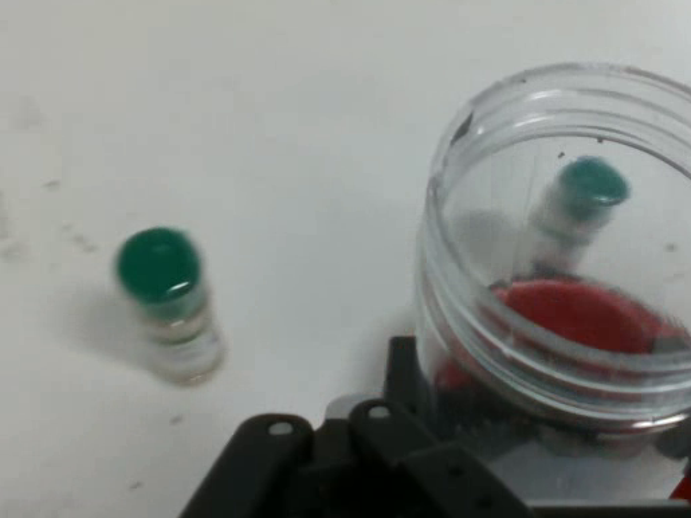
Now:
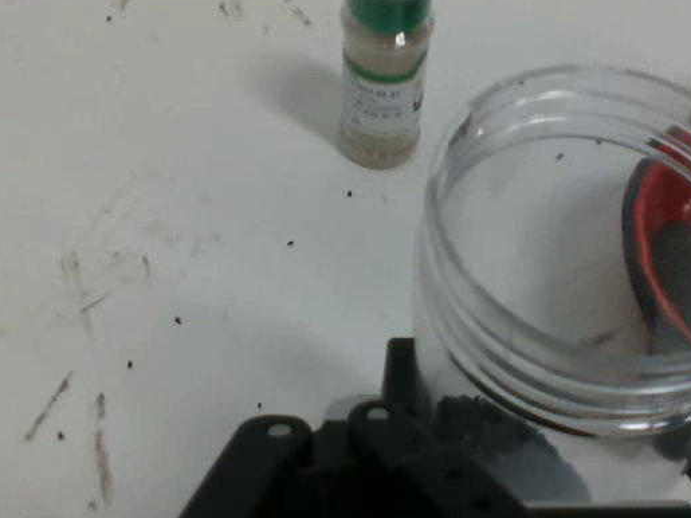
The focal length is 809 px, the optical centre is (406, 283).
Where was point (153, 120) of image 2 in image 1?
out of view
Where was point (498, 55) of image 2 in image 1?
[276, 238]
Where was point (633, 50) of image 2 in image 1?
[390, 201]
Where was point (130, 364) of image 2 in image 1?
out of view
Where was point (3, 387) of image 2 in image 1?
out of view
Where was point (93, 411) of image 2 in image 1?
out of view
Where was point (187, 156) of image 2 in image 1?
[16, 427]
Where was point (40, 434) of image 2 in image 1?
out of view
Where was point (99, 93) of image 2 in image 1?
out of view
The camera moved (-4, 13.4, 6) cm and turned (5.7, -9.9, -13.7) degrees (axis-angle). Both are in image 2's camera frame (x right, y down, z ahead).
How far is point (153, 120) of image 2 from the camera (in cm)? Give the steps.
In image 1: out of view, so can't triangulate
Depth by eye ≈ 38.6 cm
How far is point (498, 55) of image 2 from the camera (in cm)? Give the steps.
In image 1: (276, 238)
Lens distortion: small
Corrected for the turn = (276, 238) rotated by (-5.7, 9.9, 13.7) degrees = (420, 305)
Shift in y = 305 - 55 = 250 px
Pixels from centre = 305 - 283 = 22 px
Depth = (focal length × move down - pixels from centre × move ahead) / shift = (809 × 13.4 - 22 × 6) / 250 = (10840.6 - 132) / 250 = 10708.6 / 250 = 42.8 cm
